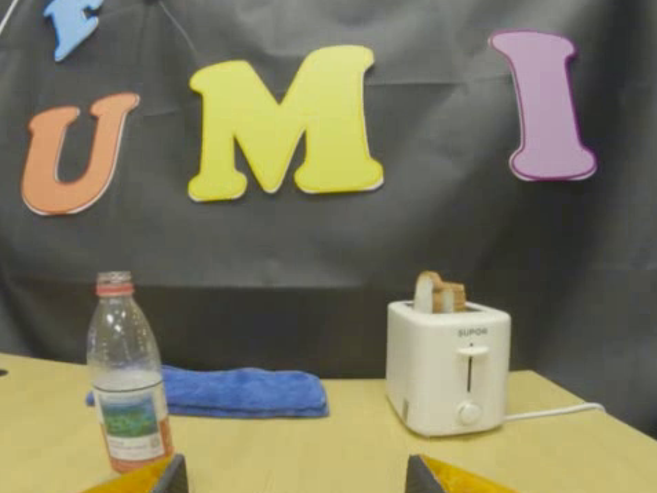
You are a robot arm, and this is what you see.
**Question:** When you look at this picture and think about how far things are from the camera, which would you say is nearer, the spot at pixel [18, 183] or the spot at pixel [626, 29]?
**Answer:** The spot at pixel [626, 29]

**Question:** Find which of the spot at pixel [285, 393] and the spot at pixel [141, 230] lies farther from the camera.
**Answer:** The spot at pixel [141, 230]

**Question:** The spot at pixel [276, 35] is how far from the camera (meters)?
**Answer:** 0.807 meters

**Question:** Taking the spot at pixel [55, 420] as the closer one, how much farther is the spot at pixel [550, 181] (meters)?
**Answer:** 0.164 meters

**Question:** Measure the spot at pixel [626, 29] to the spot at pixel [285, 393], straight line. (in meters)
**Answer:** 0.974 meters

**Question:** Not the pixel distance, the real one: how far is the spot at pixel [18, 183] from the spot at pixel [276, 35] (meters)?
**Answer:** 0.750 meters

